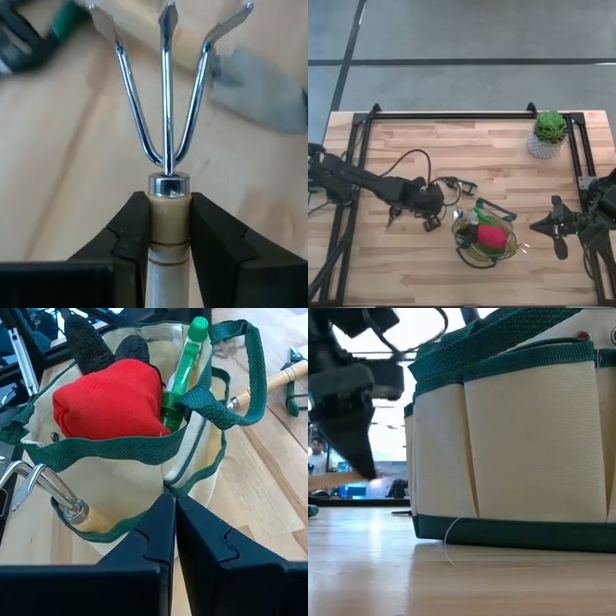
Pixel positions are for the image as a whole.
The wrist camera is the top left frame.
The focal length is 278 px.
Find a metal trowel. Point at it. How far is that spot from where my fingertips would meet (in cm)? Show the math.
Where the fingertips would meet: at (169, 205), depth ≈ 11.0 cm
Metal trowel: at (261, 90), depth ≈ 16.4 cm
Forward = object depth - fingertip depth = 16.4 - 11.0 = 5.4 cm
Right of the fingertips ≈ 6.0 cm
Down from the fingertips ≈ -5.9 cm
Distance = √(forward² + right² + down²) = √(5.4² + 6.0² + (-5.9)²) = 10.0 cm
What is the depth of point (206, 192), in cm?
15.8
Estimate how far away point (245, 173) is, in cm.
16.0
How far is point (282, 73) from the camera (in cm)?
16.6
